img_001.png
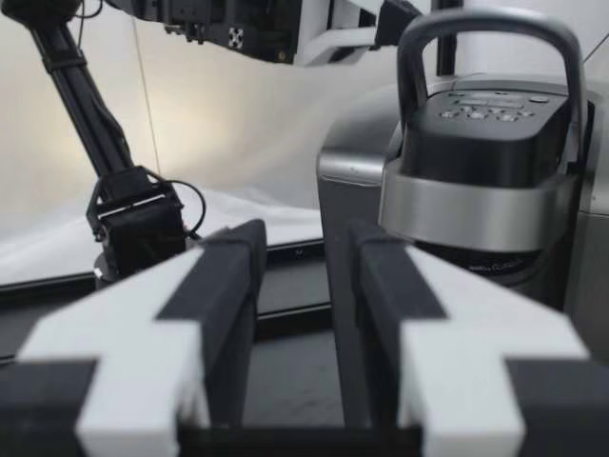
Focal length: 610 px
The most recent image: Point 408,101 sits 30.6 cm from the camera.
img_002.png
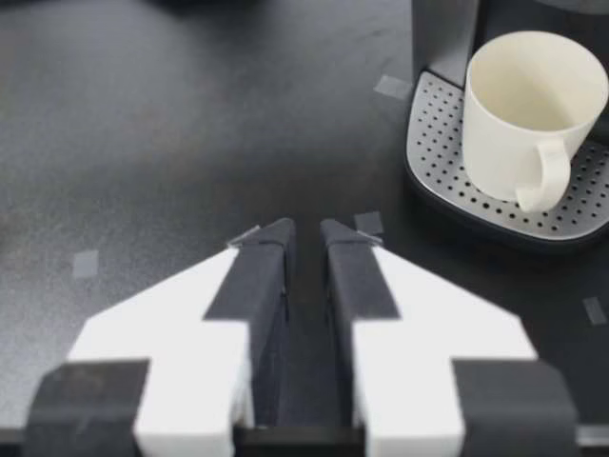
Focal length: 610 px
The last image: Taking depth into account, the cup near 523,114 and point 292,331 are 22.0 cm apart.
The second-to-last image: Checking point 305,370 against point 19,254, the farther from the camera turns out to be point 19,254.
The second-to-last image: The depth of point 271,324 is 72.8 cm.
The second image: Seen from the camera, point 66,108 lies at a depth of 54.0 cm.
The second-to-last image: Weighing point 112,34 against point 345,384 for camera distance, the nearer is point 345,384.
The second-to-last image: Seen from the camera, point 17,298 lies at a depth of 81.8 cm.
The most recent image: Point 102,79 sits 55.3 cm from the camera.
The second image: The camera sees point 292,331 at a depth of 41.6 cm.
